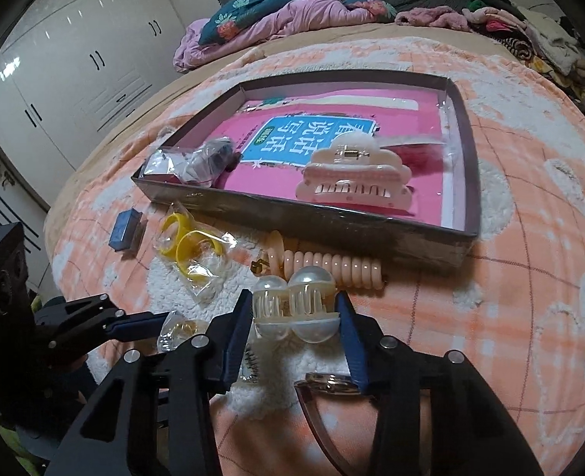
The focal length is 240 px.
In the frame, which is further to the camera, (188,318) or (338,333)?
(188,318)

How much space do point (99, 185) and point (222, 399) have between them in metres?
0.513

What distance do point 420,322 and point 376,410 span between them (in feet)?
0.167

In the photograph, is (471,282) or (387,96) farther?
(387,96)

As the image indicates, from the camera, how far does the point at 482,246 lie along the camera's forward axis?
10.7 cm

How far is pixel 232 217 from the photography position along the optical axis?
0.165 meters

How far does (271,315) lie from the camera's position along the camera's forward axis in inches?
4.33

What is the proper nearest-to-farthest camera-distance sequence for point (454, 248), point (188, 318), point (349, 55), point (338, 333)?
point (454, 248) → point (338, 333) → point (188, 318) → point (349, 55)

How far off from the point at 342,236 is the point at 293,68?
44.6 centimetres

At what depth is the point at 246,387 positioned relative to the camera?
0.368 ft

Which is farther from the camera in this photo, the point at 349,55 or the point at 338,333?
the point at 349,55

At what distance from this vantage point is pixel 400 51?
37.5 centimetres

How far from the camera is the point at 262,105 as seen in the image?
0.992 ft

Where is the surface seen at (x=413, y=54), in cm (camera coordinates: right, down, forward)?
(26.7, -40.5, 34.8)

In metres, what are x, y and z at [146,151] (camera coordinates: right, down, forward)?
(-0.282, -0.168, 0.370)

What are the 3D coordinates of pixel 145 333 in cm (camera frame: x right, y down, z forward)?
(-10.1, 6.5, 12.9)

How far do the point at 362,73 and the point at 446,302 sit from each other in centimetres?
26.6

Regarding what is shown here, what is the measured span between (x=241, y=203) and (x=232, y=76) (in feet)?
1.899

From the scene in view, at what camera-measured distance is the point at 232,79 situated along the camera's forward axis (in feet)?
1.599

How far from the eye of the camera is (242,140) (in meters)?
0.245

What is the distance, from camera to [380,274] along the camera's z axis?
4.50 inches

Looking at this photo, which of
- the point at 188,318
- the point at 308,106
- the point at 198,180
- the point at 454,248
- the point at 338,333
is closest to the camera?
the point at 454,248

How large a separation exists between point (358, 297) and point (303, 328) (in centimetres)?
4.0
